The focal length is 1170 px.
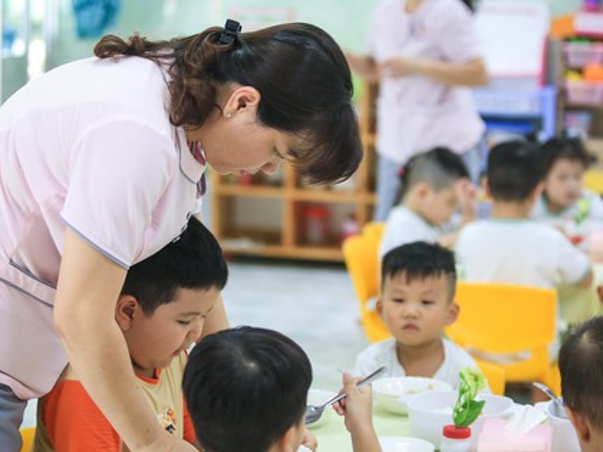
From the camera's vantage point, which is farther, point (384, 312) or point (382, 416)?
point (384, 312)

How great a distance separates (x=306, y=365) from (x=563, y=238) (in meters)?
2.28

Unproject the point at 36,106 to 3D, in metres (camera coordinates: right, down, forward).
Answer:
(-0.37, -0.17, 1.62)

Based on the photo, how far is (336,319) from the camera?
5544 mm

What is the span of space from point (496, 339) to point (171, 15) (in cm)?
451

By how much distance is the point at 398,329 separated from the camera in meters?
2.95

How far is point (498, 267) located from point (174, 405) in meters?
1.92

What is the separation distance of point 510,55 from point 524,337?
3959 millimetres

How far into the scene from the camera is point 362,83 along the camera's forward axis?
6.69 meters

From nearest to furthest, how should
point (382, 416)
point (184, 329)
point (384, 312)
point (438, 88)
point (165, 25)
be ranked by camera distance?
point (184, 329)
point (382, 416)
point (384, 312)
point (438, 88)
point (165, 25)

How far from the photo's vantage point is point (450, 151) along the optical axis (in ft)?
14.0

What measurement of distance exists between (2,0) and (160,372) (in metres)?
4.28

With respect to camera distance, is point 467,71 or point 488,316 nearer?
point 488,316

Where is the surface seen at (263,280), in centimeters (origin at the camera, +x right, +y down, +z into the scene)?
(-21, 30, 647)

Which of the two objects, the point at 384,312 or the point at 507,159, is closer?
the point at 384,312

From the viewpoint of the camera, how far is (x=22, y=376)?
1.77m

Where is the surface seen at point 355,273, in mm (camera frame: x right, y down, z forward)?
(184, 162, 4013)

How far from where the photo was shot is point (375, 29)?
4.81 metres

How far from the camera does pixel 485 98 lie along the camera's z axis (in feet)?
22.5

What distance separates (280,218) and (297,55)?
18.8ft

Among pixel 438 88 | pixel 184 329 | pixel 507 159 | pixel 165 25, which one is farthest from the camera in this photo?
pixel 165 25

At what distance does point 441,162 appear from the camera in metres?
4.23

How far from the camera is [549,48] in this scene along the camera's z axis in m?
7.10
